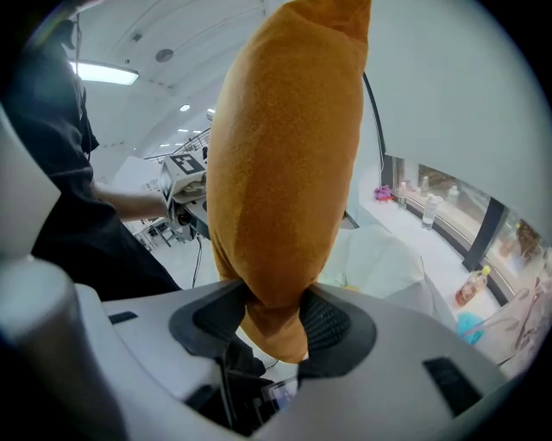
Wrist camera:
The spot at (x=300, y=241) is at a depth of 3 in.
Subtracting the depth of the spot at (x=360, y=189) from that of the spot at (x=153, y=224) gives 61 in.
The spot at (x=196, y=220) appears at a camera distance of 7 in.
Depth-wise, the spot at (x=376, y=198) exceeds the spot at (x=185, y=170) by 34 in.
The spot at (x=352, y=276) is at a depth of 28 in.
The direct distance between the spot at (x=185, y=170) and the spot at (x=376, y=198) works out to 56 in.
